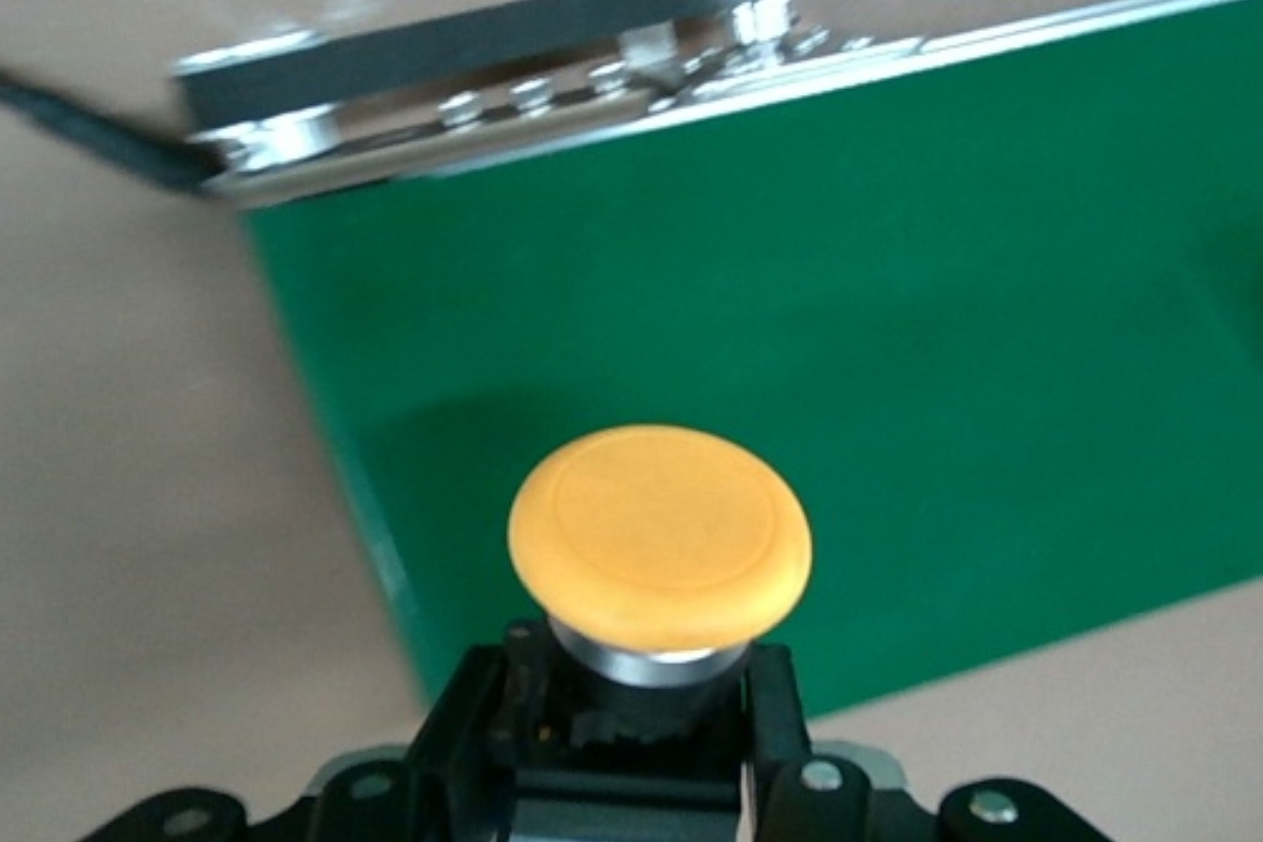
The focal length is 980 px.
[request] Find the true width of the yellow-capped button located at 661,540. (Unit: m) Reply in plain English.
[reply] 0.038 meters or so.
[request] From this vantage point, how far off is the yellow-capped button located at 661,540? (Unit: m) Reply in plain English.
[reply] About 0.121 meters from the camera.
